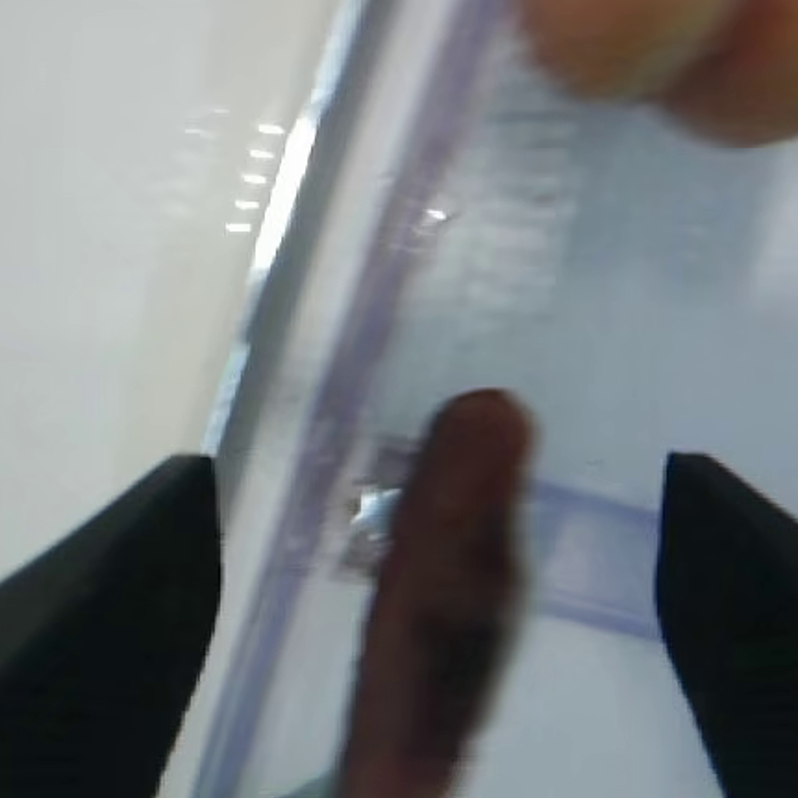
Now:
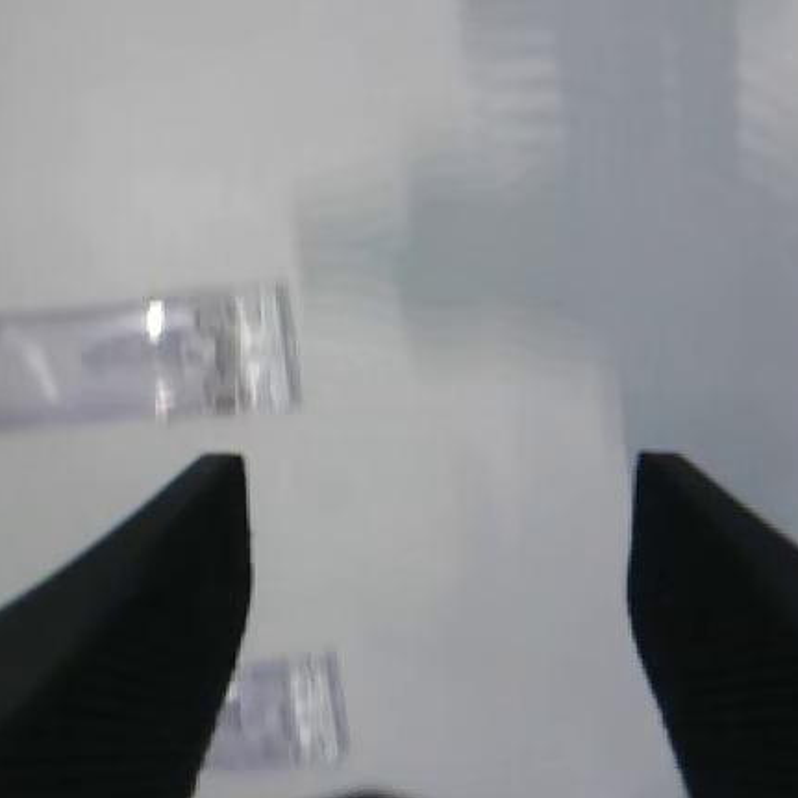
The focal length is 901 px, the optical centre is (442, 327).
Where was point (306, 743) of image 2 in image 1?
out of view
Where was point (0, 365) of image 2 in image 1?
hidden
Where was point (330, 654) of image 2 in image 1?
out of view
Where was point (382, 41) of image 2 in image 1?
out of view
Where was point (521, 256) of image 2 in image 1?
out of view
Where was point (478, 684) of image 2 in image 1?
out of view
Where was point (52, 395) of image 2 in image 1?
hidden
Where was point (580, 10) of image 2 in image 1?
out of view
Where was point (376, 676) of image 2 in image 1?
out of view
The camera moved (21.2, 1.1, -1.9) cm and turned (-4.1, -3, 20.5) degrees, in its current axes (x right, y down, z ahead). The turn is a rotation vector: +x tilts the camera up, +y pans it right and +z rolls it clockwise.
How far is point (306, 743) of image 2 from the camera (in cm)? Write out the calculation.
In image 1: out of view, so can't triangulate
Depth: about 28.3 cm
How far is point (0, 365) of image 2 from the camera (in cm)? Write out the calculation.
In image 1: hidden, so can't triangulate
Depth: about 24.8 cm
